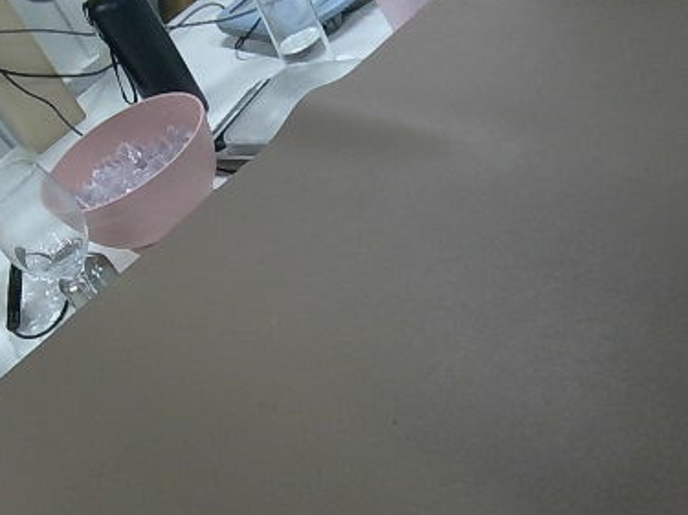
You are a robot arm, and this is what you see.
Question: What depth would a depth sensor at the camera report for the surface at x=123, y=248? Answer in a sentence.
Answer: It's roughly 0.866 meters from the lens.

Question: If you measured straight from the surface at x=123, y=248 to the surface at x=428, y=92 with a ruler, what would you get? Answer in a sentence.
Answer: I'd say 0.356 meters.

Question: Depth reading at the surface at x=606, y=131? Tell me briefly.
Answer: About 0.584 meters from the camera.

Question: Depth reading at the surface at x=556, y=22? Tell me briefly.
Answer: Close to 0.709 meters.

Question: What depth would a depth sensor at the camera report for the surface at x=74, y=204? Answer in a sentence.
Answer: The camera is 0.722 meters from the surface at x=74, y=204.

Question: How far away does the surface at x=230, y=154 sit from the point where this was shot? Answer in a sentence.
Answer: I'd estimate 0.930 meters.

